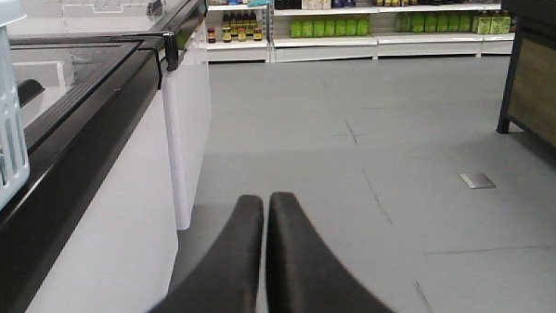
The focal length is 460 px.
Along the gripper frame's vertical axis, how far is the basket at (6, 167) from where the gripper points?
The gripper should go 9.6 centimetres down.
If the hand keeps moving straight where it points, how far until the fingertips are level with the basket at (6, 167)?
I'd say 20.9 centimetres.
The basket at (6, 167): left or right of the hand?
Left.
